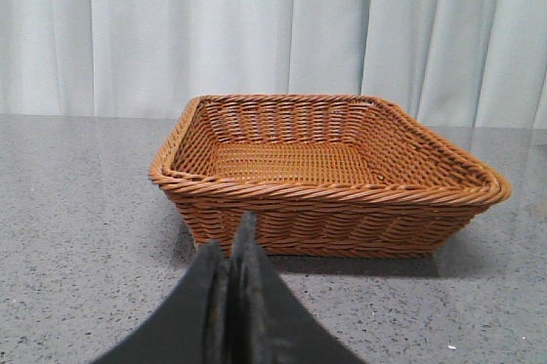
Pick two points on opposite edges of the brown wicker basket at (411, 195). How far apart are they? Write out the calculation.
Physical span ≈ 23.8 cm
Opposite edges: (151, 169), (506, 181)
Span in pixels = √((506 - 151)² + (181 - 169)²) = 355 px
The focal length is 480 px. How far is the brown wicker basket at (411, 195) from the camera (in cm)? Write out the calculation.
Depth = focal length · physical span / span in pixels = 480 · 23.8 / 355 = 32.2 cm
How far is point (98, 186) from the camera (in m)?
0.487
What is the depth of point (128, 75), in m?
0.773
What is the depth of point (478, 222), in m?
0.420
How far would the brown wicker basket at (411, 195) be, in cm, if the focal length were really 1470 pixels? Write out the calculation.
Depth = focal length · physical span / span in pixels = 1470 · 23.8 / 355 = 98.6 cm
